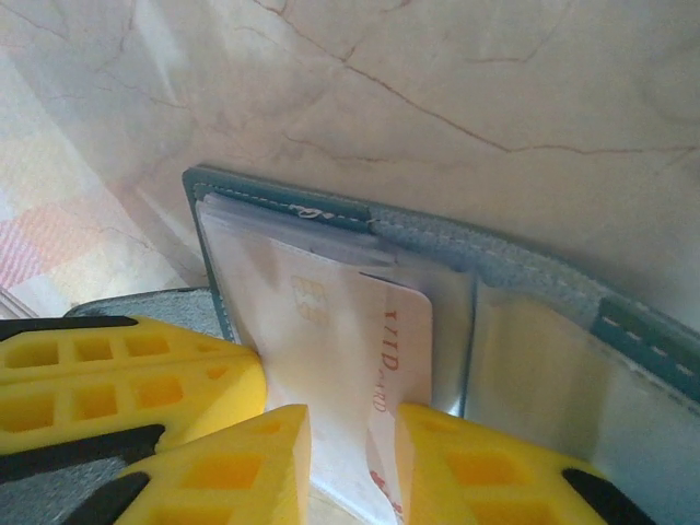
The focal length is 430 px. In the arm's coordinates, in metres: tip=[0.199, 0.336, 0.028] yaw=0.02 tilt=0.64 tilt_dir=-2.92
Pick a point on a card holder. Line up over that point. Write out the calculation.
Card holder: pixel (580, 371)
Where the gripper would land: (366, 408)
Offset right in the picture ≈ 0.036 m
Offset up in the picture ≈ 0.030 m
Picture right, in the arm's axes = (cos(yaw), sin(yaw)) = (cos(0.02), sin(0.02)) = (1.000, 0.020)
Picture up, in the arm's axes = (-sin(yaw), cos(yaw)) = (-0.020, 1.000)
Move = offset right * picture right + offset up * picture up = 0.036 * (1.000, 0.020) + 0.030 * (-0.020, 1.000) = (0.035, 0.031) m
Goal = tip + move = (0.199, 0.336) + (0.035, 0.031) = (0.234, 0.367) m
Distance to move = sqrt(0.035^2 + 0.031^2) = 0.047 m
Already lined up (within 0.02 m)? 0.047 >= 0.02, so no
